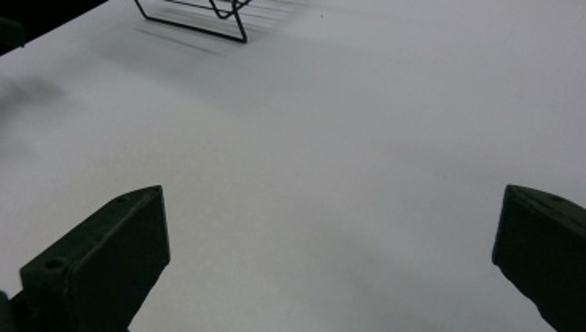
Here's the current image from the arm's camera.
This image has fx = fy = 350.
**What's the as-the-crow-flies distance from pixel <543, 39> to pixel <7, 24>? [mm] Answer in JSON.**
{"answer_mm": 479}

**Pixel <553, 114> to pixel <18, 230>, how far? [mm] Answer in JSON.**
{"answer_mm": 365}

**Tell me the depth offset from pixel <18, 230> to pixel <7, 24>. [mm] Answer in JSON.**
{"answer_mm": 100}

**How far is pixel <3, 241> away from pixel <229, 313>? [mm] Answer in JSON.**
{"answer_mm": 183}

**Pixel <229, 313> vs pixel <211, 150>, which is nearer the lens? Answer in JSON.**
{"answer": "pixel <229, 313>"}

